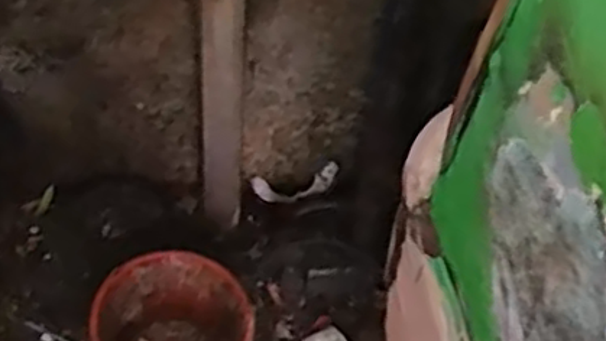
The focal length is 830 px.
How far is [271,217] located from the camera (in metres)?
1.785

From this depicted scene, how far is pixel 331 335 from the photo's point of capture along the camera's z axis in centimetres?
165.8

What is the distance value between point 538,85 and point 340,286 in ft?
3.761

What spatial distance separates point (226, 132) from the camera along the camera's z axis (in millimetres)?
1498

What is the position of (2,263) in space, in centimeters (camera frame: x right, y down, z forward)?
(-60.8, 19.0, 162.9)

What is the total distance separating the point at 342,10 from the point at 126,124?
18.55 inches

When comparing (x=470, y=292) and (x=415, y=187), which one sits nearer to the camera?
(x=470, y=292)

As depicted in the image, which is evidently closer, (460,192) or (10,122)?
(460,192)

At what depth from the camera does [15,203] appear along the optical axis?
161.3 cm

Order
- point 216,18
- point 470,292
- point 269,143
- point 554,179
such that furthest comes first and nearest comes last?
1. point 269,143
2. point 216,18
3. point 470,292
4. point 554,179

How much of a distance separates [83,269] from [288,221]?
0.442 metres

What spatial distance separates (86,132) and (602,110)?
1235 mm

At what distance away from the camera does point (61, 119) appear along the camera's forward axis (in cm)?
153.1

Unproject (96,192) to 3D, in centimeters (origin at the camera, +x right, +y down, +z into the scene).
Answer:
(-42.5, 4.7, 167.2)

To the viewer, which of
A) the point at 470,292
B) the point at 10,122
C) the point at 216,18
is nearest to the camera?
the point at 470,292

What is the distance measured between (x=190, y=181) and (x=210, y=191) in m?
0.113

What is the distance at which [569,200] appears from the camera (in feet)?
1.749

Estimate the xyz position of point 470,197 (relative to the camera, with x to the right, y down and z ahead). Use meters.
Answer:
(0.137, 0.022, 0.711)

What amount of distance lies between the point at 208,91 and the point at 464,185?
0.772m

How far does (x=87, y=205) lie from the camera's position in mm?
1636

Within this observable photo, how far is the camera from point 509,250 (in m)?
0.624

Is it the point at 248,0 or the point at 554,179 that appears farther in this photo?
the point at 248,0

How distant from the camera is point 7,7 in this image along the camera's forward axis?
1.304 m
